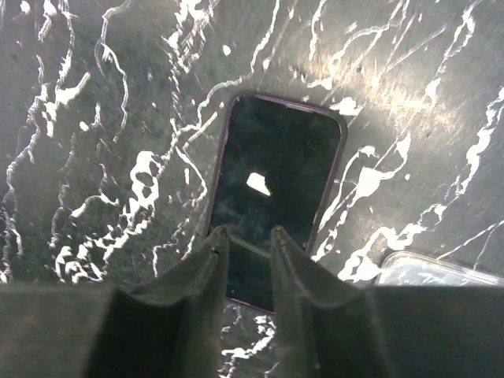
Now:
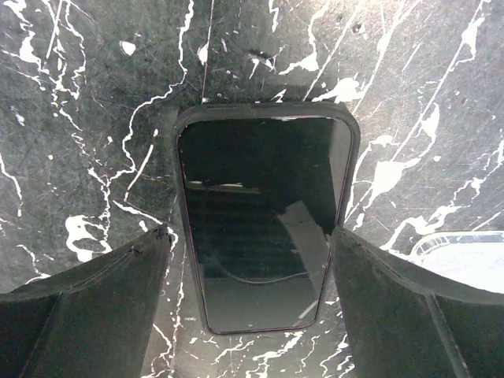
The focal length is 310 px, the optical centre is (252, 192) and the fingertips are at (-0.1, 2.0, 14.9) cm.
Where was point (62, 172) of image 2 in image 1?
[155, 116]
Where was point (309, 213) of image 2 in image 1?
[301, 191]
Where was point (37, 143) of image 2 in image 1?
[150, 93]
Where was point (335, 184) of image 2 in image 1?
[326, 169]
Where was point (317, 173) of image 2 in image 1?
[313, 155]
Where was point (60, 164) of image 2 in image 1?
[156, 110]
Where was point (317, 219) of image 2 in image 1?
[307, 198]
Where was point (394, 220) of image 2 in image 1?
[370, 227]
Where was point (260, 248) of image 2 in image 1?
[260, 209]
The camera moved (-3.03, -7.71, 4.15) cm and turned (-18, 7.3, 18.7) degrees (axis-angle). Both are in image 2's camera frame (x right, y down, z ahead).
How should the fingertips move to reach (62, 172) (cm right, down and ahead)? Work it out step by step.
Match in image 1: (155, 116)
Lens distortion: small
Corrected for the turn = (155, 116) rotated by (18, -7.3, -18.7) degrees = (53, 45)
Parallax in y = 45 - 172 = -127 px
Pixels from centre = 45 - 192 = -147 px
Depth = (focal length * move down - pixels from centre * move ahead) / parallax = (310 * (-7.71) - (-147) * 4.15) / (-127) = (-2390.1 - (-610.05)) / (-127) = -1780.05 / (-127) = 14.0 cm
Right of the camera = (x - centre x) * depth / focal length = (62 - 252) * 14.0 / 310 = -8.6 cm
Down from the camera = (y - centre y) * depth / focal length = (172 - 192) * 14.0 / 310 = -0.9 cm
Offset = (right, down, depth) - fingertips = (-8.6, -0.9, 14.0) - (-0.1, 2.0, 14.9) = (-8.5, -2.9, -0.9) cm
Would the fingertips close on that exact spot? no
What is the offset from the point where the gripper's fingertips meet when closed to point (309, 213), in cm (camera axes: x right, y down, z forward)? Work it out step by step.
Match in image 1: (301, 191)
Lens distortion: small
Corrected for the turn = (301, 191) rotated by (18, -7.3, -18.7) degrees = (244, 82)
Parallax in y = 82 - 213 = -131 px
Pixels from centre = 82 - 192 = -110 px
Depth = (focal length * move down - pixels from centre * move ahead) / parallax = (310 * (-7.71) - (-110) * 4.15) / (-131) = (-2390.1 - (-456.5)) / (-131) = -1933.6 / (-131) = 14.8 cm
Right of the camera = (x - centre x) * depth / focal length = (309 - 252) * 14.8 / 310 = 2.7 cm
Down from the camera = (y - centre y) * depth / focal length = (213 - 192) * 14.8 / 310 = 1.0 cm
Offset = (right, down, depth) - fingertips = (2.7, 1.0, 14.8) - (-0.1, 2.0, 14.9) = (2.8, -1.0, -0.1) cm
Would the fingertips close on that exact spot? maybe
